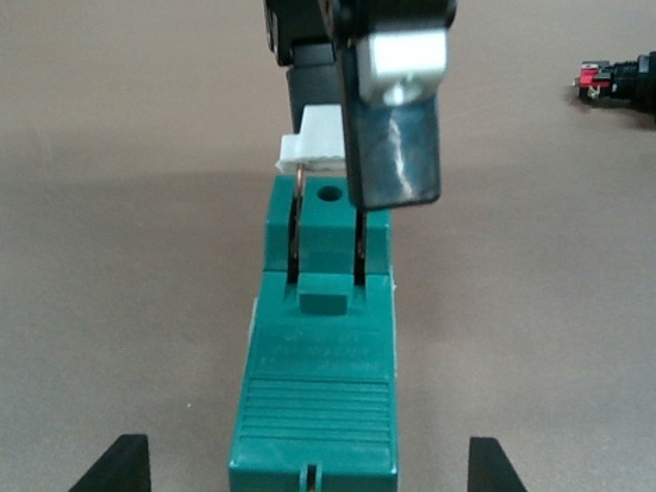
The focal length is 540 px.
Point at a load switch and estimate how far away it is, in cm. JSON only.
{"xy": [316, 371], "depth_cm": 15.0}
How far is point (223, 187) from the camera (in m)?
0.265
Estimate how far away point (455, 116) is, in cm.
31.7
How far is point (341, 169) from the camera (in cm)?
19.5
